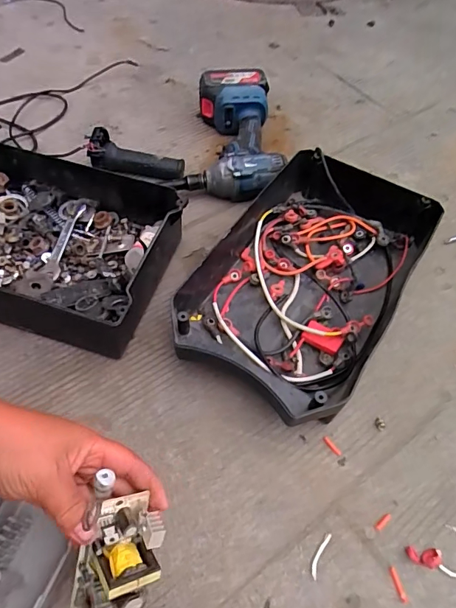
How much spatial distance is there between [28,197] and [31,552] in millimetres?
432

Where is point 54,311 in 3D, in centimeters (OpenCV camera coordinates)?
(-17.9, 0.8, 44.9)

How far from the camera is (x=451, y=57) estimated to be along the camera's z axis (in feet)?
3.333

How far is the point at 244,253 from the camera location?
593 millimetres

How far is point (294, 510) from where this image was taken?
431mm

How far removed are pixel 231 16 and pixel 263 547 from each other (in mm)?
1090

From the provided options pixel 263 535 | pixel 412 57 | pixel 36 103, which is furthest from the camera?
pixel 412 57

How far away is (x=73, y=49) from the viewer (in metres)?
0.881

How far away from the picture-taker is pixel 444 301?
0.590 metres

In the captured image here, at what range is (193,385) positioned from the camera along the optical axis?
0.496 meters

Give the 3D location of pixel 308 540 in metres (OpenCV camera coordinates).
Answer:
(0.076, 0.226, 0.416)

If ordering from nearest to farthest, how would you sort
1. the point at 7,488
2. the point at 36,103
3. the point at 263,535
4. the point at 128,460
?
the point at 7,488 → the point at 128,460 → the point at 263,535 → the point at 36,103

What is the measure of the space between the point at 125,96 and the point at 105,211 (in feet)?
1.047

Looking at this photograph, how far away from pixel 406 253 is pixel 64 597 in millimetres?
550

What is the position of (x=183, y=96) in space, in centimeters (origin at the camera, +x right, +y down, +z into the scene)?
(-8.1, -37.8, 79.3)

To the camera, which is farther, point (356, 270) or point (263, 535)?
point (356, 270)

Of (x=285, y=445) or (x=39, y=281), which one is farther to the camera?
(x=39, y=281)

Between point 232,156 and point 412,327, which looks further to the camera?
point 232,156

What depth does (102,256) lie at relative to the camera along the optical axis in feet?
1.861

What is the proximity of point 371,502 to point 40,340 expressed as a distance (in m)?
0.404

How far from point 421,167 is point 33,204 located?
0.620m

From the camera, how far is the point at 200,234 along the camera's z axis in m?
0.623

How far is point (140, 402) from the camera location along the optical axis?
480mm
